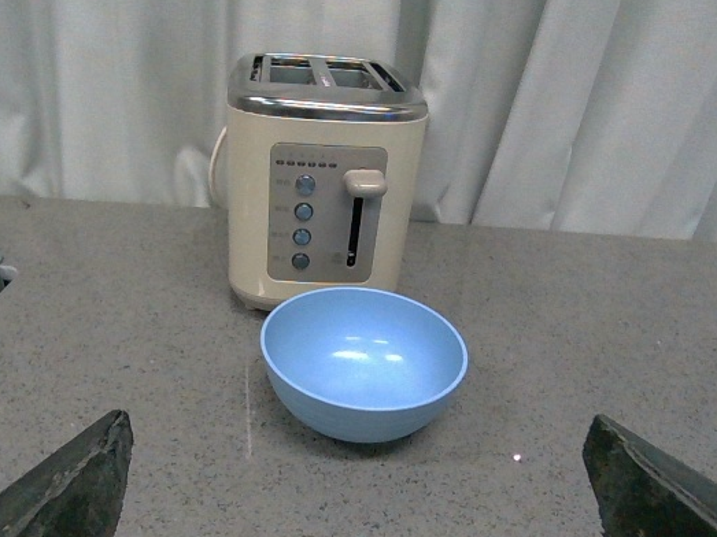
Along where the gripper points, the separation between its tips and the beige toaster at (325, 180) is 13.1 inches.
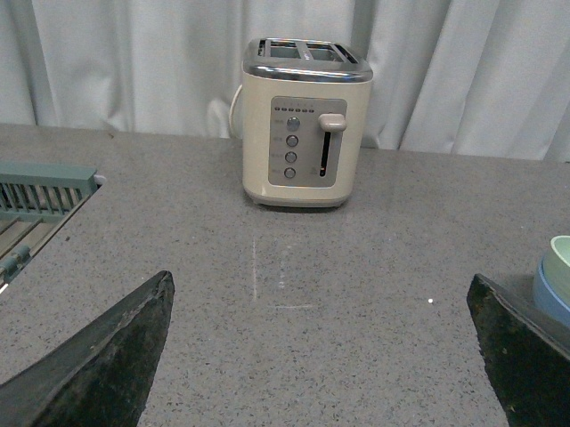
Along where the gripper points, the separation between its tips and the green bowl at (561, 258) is 6.7 inches.
